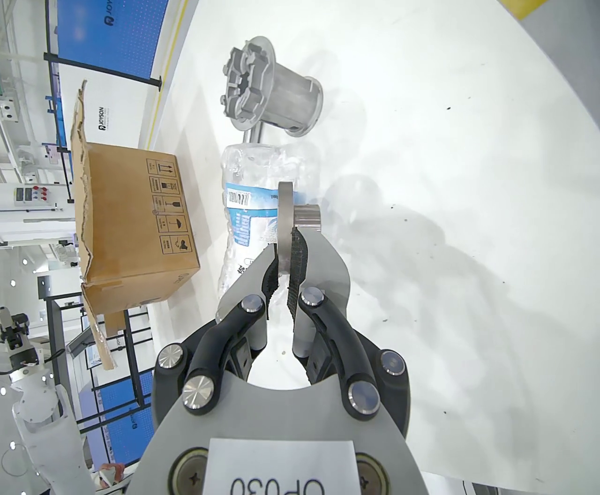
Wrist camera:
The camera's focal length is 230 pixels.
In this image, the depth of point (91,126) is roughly 9.4 feet.
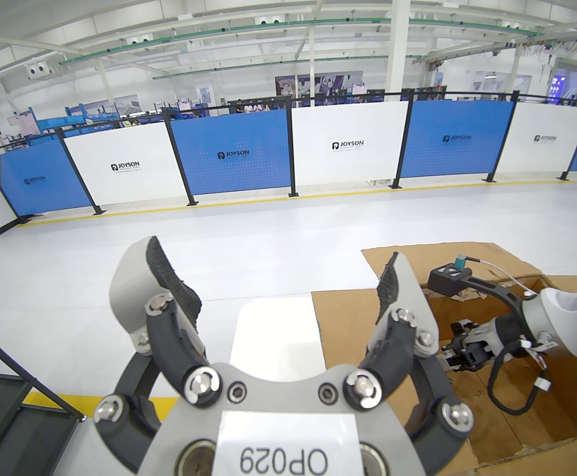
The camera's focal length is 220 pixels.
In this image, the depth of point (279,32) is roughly 24.0 feet.
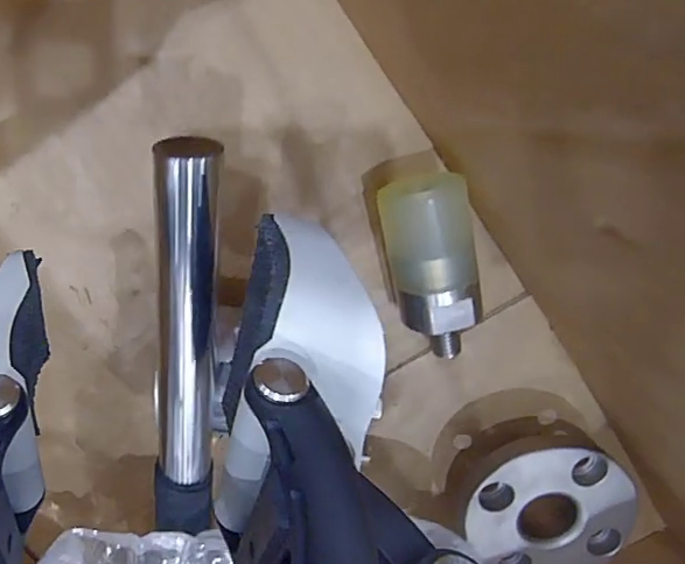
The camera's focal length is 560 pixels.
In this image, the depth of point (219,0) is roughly 0.6 feet.
